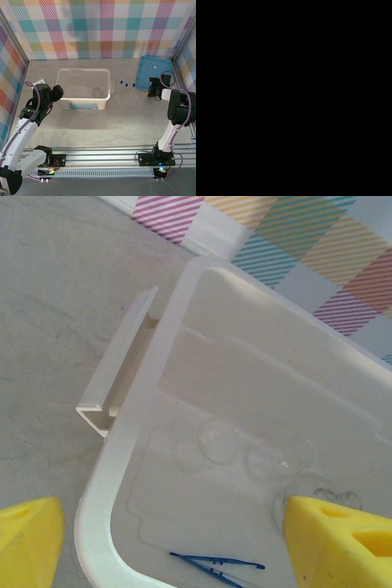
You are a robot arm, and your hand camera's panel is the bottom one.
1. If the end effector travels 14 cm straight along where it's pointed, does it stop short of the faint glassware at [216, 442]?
Yep.
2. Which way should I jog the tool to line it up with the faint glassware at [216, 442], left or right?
Right.
